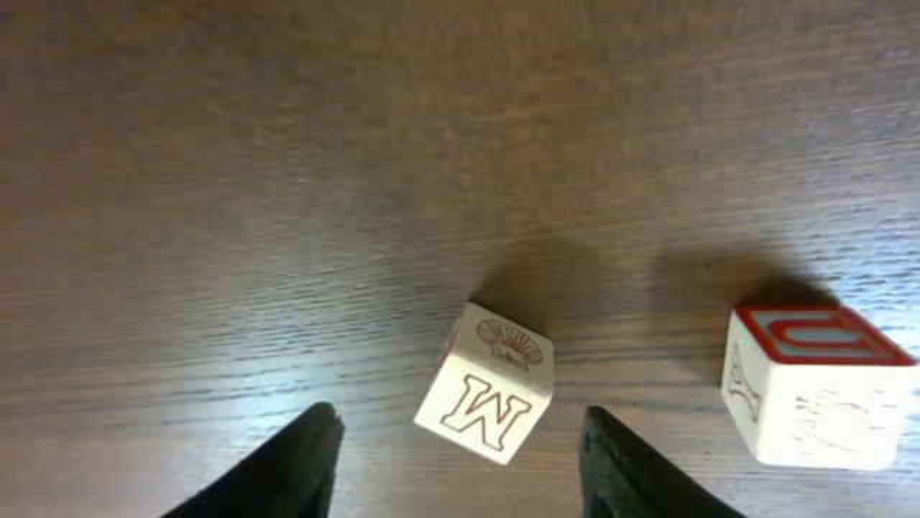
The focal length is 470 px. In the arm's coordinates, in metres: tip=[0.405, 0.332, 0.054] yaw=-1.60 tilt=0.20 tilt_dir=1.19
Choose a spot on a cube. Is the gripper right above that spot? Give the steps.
Cube: pixel (490, 389)
Going straight down, the gripper lands at: (479, 341)
Gap right in the picture: about 0.004 m
Gap up in the picture: about -0.011 m
Picture right, in the arm's axes = (cos(yaw), sin(yaw)) = (cos(-1.60), sin(-1.60)) = (-0.029, -1.000)
Picture up, in the arm's axes = (-sin(yaw), cos(yaw)) = (1.000, -0.029)
Move = gap right * picture right + gap up * picture up = 0.004 * (-0.029, -1.000) + (-0.011) * (1.000, -0.029) = (-0.011, -0.004) m
Goal = tip + move = (0.405, 0.332) + (-0.011, -0.004) = (0.394, 0.328) m
Distance to move = sqrt((-0.011)^2 + (-0.004)^2) = 0.012 m
Lined up (within 0.02 m)? 0.012 < 0.02, so yes
